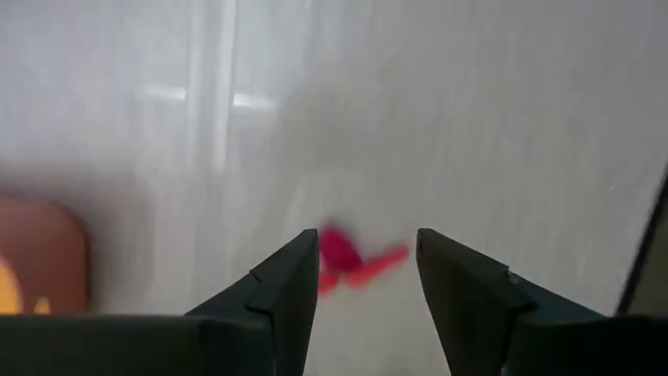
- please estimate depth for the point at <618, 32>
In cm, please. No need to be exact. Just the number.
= 25
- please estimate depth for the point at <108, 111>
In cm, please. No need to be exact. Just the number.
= 22
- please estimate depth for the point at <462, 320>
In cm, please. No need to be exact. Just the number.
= 8
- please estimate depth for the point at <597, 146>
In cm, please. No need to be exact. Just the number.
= 27
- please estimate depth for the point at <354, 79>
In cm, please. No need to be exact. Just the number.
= 23
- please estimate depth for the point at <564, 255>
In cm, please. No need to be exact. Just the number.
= 29
